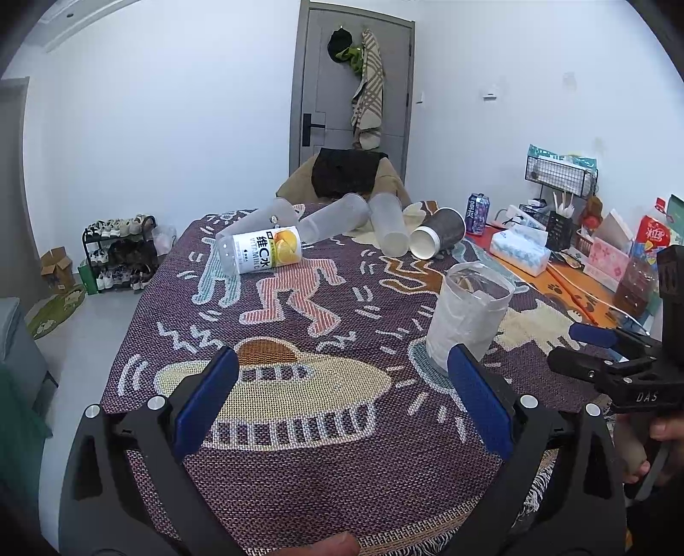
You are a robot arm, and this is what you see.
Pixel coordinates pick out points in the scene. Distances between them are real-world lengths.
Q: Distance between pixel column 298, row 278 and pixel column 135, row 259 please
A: 177.9 centimetres
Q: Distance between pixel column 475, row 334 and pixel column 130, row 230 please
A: 197.1 centimetres
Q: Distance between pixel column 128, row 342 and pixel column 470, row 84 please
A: 173.8 centimetres
